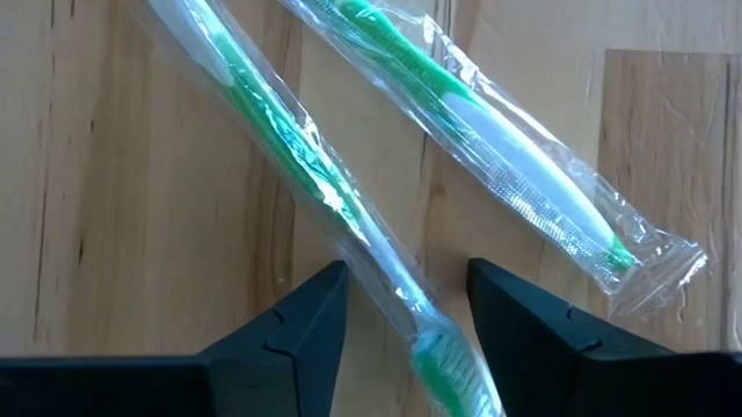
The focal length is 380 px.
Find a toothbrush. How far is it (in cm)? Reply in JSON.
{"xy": [470, 121], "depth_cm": 9.8}
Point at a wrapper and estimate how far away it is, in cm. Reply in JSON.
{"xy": [640, 261], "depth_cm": 10.4}
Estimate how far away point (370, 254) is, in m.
0.103
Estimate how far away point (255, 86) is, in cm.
9.8
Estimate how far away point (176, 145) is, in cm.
10.3
